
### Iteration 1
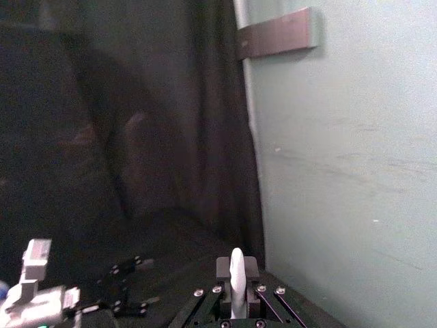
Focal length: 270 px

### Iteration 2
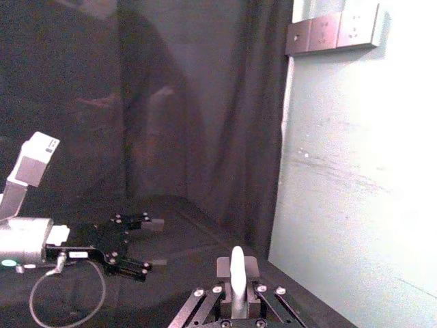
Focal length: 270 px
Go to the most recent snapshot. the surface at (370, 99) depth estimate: 64.8 centimetres
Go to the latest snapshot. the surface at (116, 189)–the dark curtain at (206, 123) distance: 33.1 centimetres
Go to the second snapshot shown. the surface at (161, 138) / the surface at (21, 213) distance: 40.9 centimetres
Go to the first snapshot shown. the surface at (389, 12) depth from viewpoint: 52.2 centimetres
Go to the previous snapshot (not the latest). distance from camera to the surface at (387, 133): 59.8 centimetres
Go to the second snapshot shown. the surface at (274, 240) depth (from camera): 95.4 centimetres
